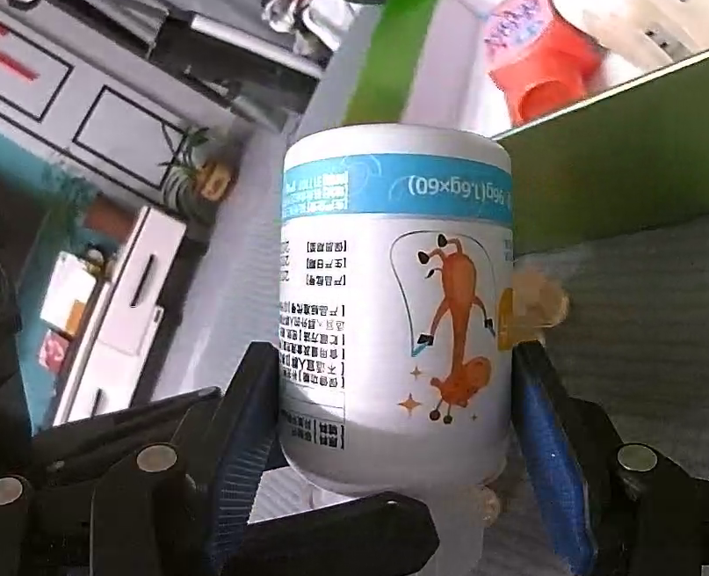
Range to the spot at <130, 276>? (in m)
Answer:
approximately 1.847 meters
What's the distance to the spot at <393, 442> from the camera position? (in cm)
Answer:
approximately 9.7 centimeters
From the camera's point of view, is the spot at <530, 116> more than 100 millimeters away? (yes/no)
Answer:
yes
